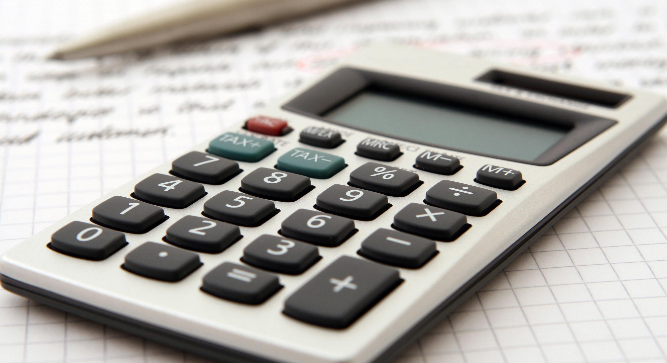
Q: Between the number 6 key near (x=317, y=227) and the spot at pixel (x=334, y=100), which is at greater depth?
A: The spot at pixel (x=334, y=100), I'd say.
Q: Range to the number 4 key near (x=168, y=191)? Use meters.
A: I'd estimate 0.173 m.
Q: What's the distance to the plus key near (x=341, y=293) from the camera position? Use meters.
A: About 0.148 m from the camera.
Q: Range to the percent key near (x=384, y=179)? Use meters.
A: About 0.175 m.
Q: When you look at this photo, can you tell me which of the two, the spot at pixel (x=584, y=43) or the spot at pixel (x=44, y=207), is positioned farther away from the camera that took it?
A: The spot at pixel (x=584, y=43) is more distant.
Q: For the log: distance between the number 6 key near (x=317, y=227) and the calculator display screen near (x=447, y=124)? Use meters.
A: ~0.051 m
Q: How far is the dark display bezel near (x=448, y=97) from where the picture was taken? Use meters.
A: I'd estimate 0.212 m.
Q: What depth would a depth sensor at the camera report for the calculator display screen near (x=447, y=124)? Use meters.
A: Looks like 0.203 m.
